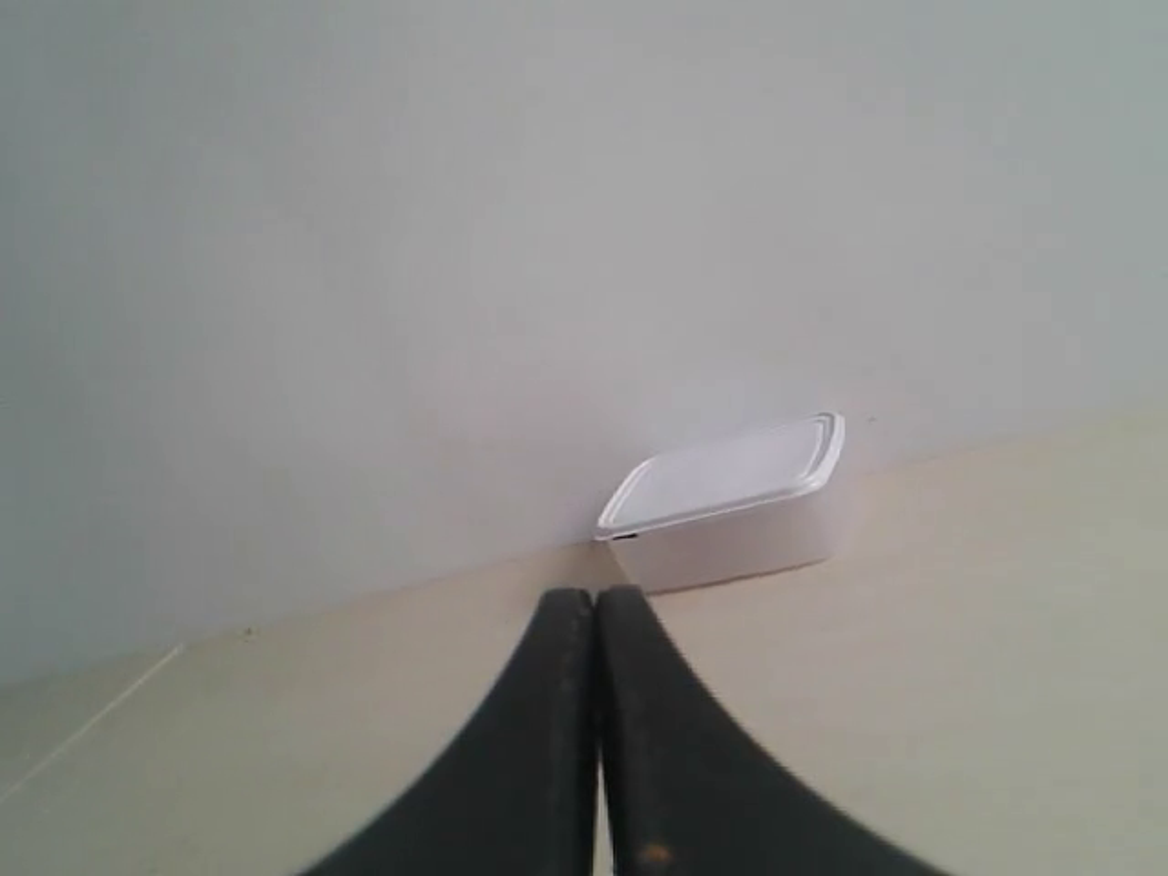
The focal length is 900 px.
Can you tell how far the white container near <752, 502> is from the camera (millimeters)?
About 624 millimeters from the camera.
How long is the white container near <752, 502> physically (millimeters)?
Best guess, 179 millimeters.
